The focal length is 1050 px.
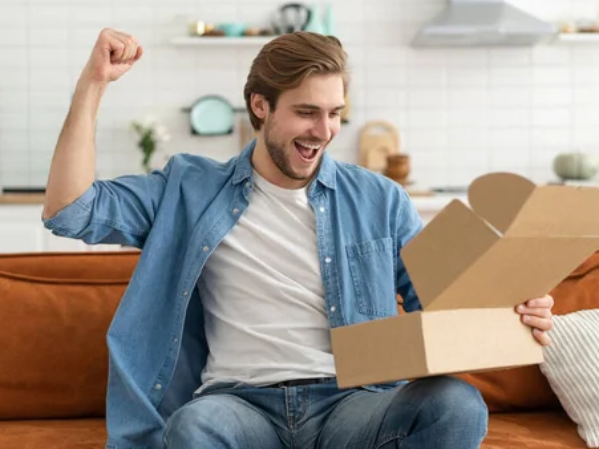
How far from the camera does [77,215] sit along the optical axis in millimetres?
2087

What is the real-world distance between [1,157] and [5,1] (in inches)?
31.7

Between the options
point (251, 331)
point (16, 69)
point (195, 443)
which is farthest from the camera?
point (16, 69)

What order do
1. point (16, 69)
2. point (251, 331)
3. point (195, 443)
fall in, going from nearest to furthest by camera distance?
1. point (195, 443)
2. point (251, 331)
3. point (16, 69)

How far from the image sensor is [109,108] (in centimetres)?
555

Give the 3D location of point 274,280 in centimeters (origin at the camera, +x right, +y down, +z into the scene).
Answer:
(-5, 12, 223)

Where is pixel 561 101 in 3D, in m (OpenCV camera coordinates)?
(1.39, -0.65, 5.56)

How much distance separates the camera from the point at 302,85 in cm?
222

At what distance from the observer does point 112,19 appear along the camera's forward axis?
5534 millimetres

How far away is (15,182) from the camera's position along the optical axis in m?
5.57

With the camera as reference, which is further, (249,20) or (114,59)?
(249,20)

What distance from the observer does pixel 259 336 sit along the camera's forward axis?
86.0 inches

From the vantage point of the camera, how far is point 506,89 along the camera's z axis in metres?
5.56

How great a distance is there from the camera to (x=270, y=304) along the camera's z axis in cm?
222

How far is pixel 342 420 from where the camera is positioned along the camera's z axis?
6.76ft

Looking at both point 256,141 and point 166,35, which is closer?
point 256,141

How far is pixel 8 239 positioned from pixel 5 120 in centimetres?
90

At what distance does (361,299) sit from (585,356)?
1.65 feet

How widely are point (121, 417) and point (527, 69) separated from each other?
12.9ft

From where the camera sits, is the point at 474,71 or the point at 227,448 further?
the point at 474,71

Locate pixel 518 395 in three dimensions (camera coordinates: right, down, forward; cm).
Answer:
(51, 40, 243)

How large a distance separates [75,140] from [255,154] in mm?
474

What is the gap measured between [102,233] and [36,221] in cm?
286
